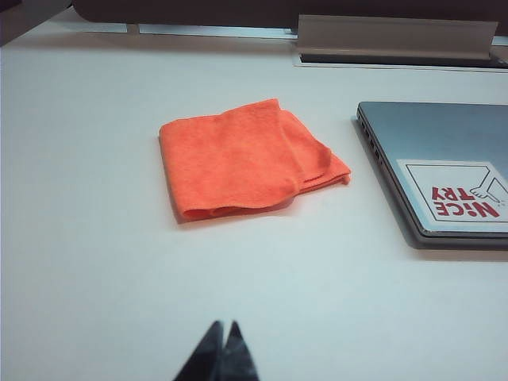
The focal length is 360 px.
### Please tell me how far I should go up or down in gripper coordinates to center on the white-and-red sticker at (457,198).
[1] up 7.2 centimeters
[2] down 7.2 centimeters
2

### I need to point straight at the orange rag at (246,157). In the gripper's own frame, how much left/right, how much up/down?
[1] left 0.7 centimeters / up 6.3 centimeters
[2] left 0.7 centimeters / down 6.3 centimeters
2

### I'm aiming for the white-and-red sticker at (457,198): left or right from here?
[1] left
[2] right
2

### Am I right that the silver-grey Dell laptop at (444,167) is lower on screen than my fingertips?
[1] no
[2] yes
1

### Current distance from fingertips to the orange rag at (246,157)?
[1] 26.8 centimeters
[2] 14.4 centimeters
1

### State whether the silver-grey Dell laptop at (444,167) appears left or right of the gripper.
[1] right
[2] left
1

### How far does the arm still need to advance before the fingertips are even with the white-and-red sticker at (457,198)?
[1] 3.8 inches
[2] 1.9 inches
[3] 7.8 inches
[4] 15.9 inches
3

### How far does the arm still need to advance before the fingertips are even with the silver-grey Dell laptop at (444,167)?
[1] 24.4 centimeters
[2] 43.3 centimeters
1

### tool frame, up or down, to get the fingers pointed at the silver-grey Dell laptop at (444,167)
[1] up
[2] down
2

